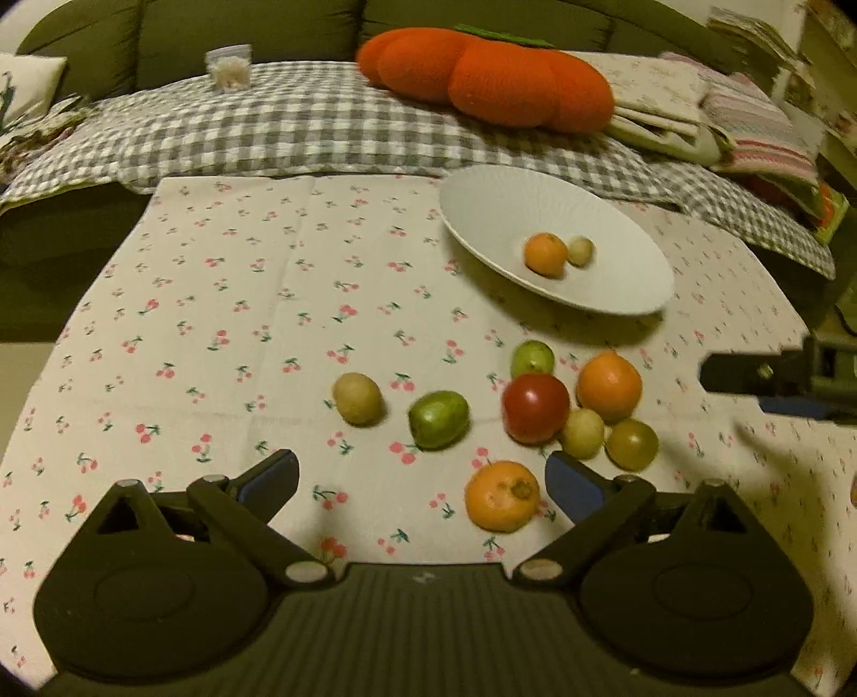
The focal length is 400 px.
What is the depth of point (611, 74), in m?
0.558
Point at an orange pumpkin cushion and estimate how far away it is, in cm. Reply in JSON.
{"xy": [501, 83], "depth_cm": 35.3}
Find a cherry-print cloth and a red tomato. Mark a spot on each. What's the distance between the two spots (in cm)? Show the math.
Cherry-print cloth: pixel (203, 351), depth ≈ 22.7 cm
Red tomato: pixel (536, 402), depth ≈ 19.6 cm
Difference in the image plane ≈ 19.9 cm
Depth difference = 22.7 − 19.6 = 3.1 cm
Distance = √(difference in the image plane² + depth difference²) = √(19.9² + 3.1²) = 20.1 cm
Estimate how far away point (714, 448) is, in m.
0.219
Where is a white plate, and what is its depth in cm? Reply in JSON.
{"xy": [492, 206], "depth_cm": 33.6}
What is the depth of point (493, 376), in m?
0.241
